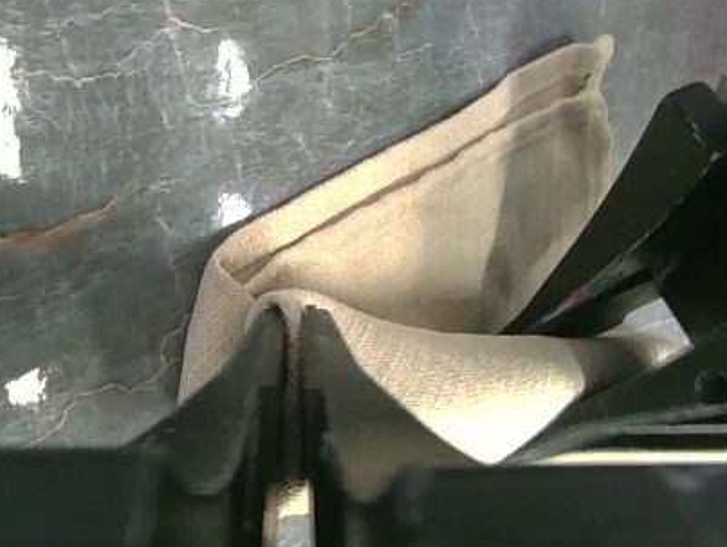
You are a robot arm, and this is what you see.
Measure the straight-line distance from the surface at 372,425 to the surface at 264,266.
Approximately 8.6 centimeters
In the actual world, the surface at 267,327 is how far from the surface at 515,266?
Approximately 13.7 centimeters
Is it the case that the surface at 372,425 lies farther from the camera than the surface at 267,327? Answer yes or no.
No
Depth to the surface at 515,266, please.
Approximately 24.6 centimeters
